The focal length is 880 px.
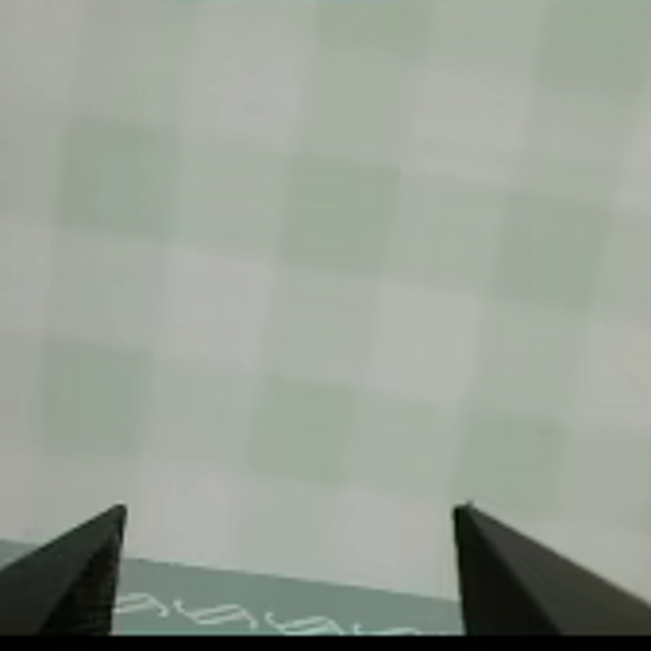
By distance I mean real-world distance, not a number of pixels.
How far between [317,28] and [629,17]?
0.109 meters

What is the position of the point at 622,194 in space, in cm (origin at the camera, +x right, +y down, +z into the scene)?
(10.7, -4.7, 32.9)

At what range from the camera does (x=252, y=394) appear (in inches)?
12.82

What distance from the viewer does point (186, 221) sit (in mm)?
314

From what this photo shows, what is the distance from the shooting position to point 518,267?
0.329m

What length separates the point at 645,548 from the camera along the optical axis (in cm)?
34.9

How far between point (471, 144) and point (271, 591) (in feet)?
0.600

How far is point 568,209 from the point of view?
32.8 cm

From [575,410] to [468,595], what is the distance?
167 mm

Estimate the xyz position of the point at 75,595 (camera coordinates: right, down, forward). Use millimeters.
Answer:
(-45, 49, 155)

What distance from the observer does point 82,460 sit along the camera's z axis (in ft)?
1.061

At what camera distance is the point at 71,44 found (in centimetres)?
30.1

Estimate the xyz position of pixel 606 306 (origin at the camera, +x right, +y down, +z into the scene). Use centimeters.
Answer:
(10.4, -0.7, 33.4)

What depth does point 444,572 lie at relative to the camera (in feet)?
1.123

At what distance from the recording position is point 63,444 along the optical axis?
0.322 m

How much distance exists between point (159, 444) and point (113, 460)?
0.018 m

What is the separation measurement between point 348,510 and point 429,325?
77mm

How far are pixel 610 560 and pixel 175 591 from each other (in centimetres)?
17.0
